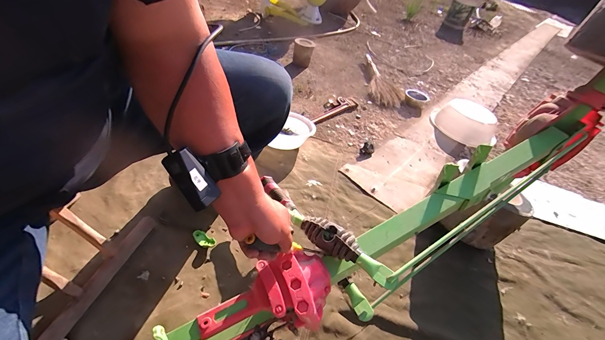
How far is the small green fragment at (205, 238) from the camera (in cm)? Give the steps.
Edges: (193, 232), (214, 246)
True size ~ 6.8 cm
Size in the image = sqrt((214 - 193)**2 + (246 - 232)**2) = 25 px
Focal length ~ 270 px
Distance from the camera = focal length * true size / size in the image = 270 * 6.8 / 25 = 73.4 cm
